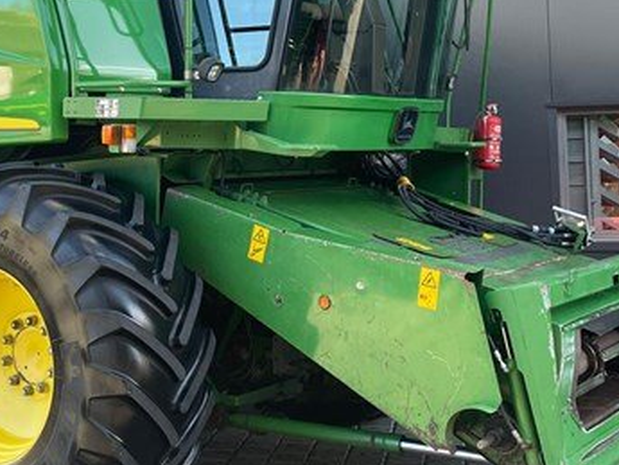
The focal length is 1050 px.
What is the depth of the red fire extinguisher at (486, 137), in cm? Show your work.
Opposite edges: (489, 103), (488, 172)
Real size ≈ 37.4 cm
Size in the image = √((489 − 488)² + (172 − 103)²) = 69 px
Depth = focal length × real size / size in the image = 1050 × 37.4 / 69 = 569.1 cm
